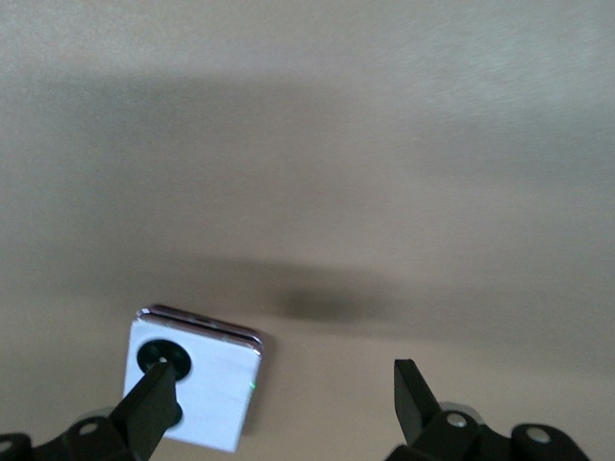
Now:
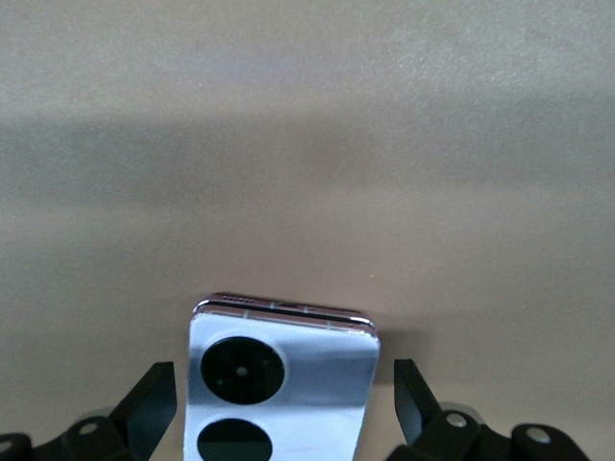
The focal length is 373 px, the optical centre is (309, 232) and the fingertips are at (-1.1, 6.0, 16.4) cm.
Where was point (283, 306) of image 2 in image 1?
[198, 320]
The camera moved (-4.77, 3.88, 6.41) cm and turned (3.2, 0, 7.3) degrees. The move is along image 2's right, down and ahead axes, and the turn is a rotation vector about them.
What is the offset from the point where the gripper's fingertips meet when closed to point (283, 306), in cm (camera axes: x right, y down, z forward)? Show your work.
Match in image 1: (198, 320)
Lens distortion: small
With the camera's turn undone = (198, 320) rotated by (-3.2, 0, -7.3) degrees = (210, 356)
Disparity in x = 210 - 283 = -73 px
Pixels from centre = 210 - 309 = -99 px
Depth = (focal length · move right - pixels from centre · move ahead) / disparity = (373 · (-4.77) - (-99) · 6.41) / (-73) = (-1779.21 - (-634.59)) / (-73) = -1144.62 / (-73) = 15.7 cm
Right of the camera = (x - centre x) · depth / focal length = (283 - 309) · 15.7 / 373 = -1.1 cm
Down from the camera = (y - centre y) · depth / focal length = (306 - 232) · 15.7 / 373 = 3.1 cm
Offset = (right, down, depth) - fingertips = (-1.1, 3.1, 15.7) - (-1.1, 6.0, 16.4) = (0.0, -2.9, -0.7) cm
Between the fingers? no
